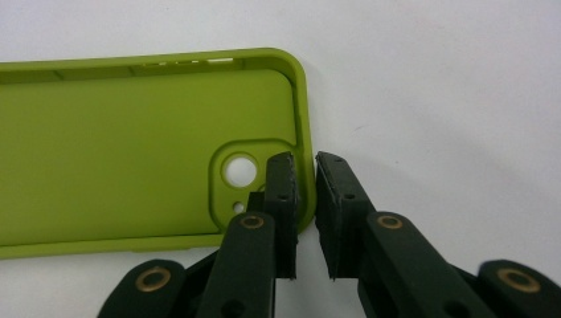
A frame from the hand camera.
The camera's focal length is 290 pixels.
How far are the spot at pixel 250,149 and the phone case @ 132,153 from each other?
A: 4 cm B: 8 cm C: 33 cm D: 17 cm
A
How far are the spot at pixel 295,104 and the spot at pixel 420,114 from each other?
A: 1 cm B: 3 cm C: 6 cm
C
How far are the spot at pixel 401,160 and the spot at pixel 86,90 from each other?
A: 6 cm B: 13 cm C: 3 cm
B
How far are the spot at pixel 351,251 and the spot at pixel 50,178 from each other?
A: 10 cm B: 16 cm C: 7 cm D: 5 cm
A
Report the depth value at the phone case @ 132,153.
A: 34 cm B: 19 cm C: 6 cm D: 10 cm
D
Quick one: depth of the spot at pixel 420,114?
A: 12 cm B: 8 cm
A
Please tell me the depth of the spot at pixel 295,104 as seen from the camera.
A: 10 cm B: 21 cm
A
Could you estimate how far the spot at pixel 351,251 is from the camera?
A: 1 cm B: 2 cm C: 3 cm D: 8 cm
D
